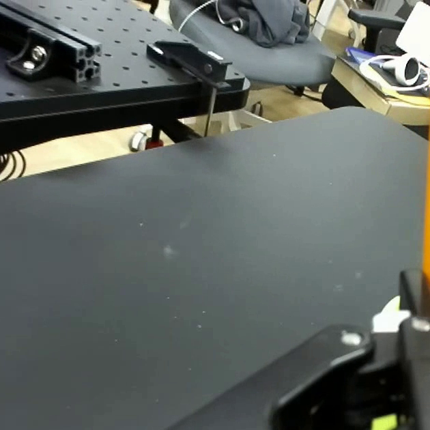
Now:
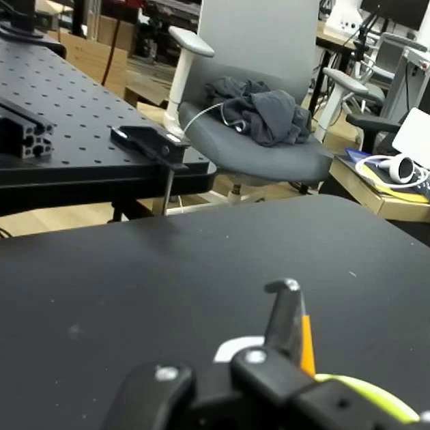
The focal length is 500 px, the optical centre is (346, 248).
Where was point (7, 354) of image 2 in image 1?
[121, 274]
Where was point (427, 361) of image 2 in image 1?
out of view
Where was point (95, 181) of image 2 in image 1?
[146, 103]
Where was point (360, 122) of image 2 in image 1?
[363, 18]
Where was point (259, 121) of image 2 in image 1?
[258, 19]
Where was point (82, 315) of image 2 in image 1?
[170, 237]
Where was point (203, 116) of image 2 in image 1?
[198, 14]
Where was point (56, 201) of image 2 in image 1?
[111, 124]
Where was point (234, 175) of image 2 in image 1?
hidden
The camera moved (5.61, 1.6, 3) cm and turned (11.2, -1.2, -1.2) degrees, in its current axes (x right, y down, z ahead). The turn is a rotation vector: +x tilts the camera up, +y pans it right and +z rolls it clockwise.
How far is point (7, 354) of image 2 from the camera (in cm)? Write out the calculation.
Same point in image 1: (121, 274)
Lens distortion: small
Without the rotation = (121, 274) rotated by (-11.2, 1.2, 1.2) degrees = (126, 369)
Disparity in x = 126 - 7 = 119 px
Pixels from centre = 126 - 346 = -220 px
Depth = (focal length * move right - pixels from centre * move ahead) / disparity = (500 * 5.61 - (-220) * 3) / 119 = (2805 - (-660)) / 119 = 3465 / 119 = 29.1 cm
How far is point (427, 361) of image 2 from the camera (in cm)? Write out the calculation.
Same point in image 1: out of view, so can't triangulate
Estimated depth: about 42.9 cm
